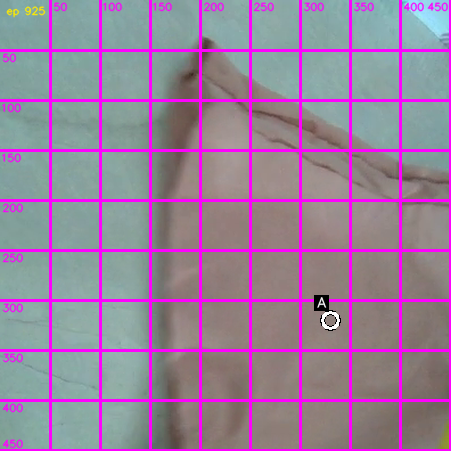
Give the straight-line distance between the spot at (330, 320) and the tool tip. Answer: 259 mm.
